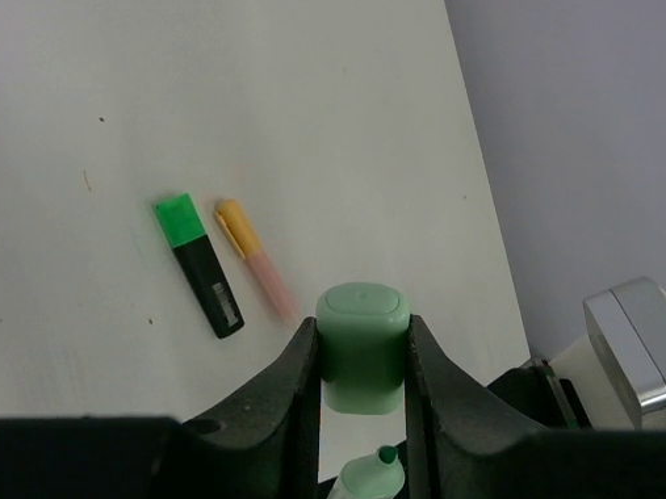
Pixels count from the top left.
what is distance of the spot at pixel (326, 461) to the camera The depth is 0.424 m.
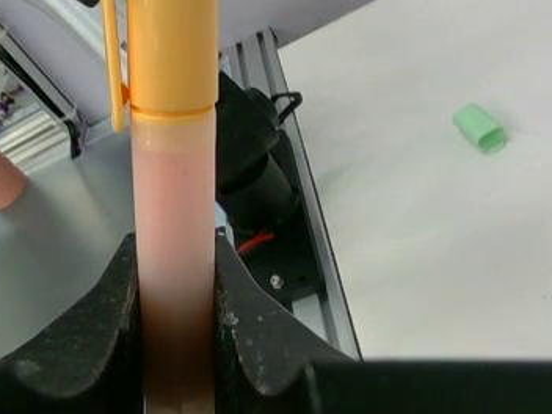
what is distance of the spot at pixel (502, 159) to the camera The depth is 0.501 m.
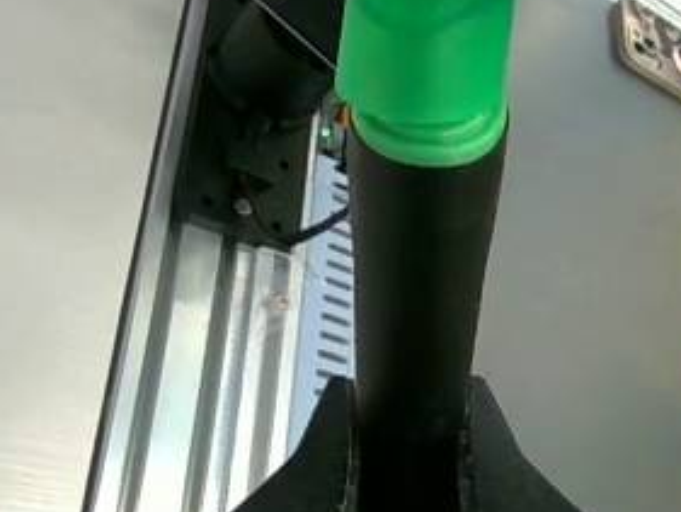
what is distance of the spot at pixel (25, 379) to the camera The depth is 0.421 m.
